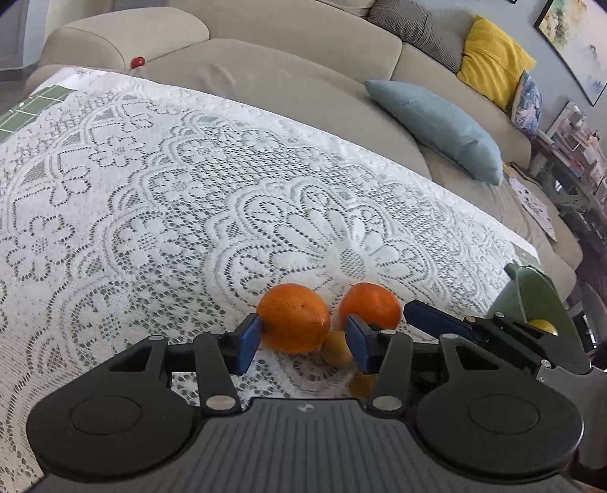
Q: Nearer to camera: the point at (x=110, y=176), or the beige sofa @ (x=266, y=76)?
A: The point at (x=110, y=176), it seems.
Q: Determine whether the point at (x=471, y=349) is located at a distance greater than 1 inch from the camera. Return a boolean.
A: True
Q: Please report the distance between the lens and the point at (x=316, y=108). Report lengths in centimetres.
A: 50.9 centimetres or so.
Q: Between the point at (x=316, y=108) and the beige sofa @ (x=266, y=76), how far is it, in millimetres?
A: They're about 150 millimetres apart.
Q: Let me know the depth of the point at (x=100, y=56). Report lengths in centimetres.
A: About 37.8 centimetres from the camera.
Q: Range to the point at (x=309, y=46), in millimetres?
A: I'd estimate 882 millimetres.
